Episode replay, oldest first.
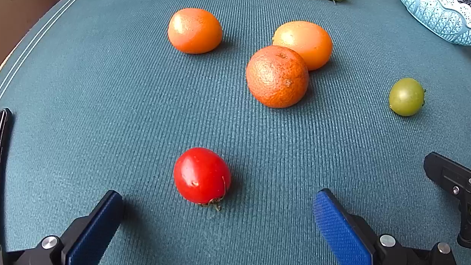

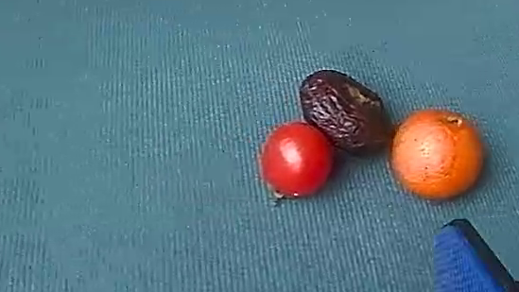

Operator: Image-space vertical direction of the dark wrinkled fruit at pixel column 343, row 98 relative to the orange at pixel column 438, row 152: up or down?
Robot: up
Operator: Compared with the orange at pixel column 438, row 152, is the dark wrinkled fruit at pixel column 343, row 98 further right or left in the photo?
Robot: left
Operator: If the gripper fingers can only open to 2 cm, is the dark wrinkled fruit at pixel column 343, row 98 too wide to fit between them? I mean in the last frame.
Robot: yes
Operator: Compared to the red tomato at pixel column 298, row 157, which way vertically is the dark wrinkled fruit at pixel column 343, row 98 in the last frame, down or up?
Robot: up
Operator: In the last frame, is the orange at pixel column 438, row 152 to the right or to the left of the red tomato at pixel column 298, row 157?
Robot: right
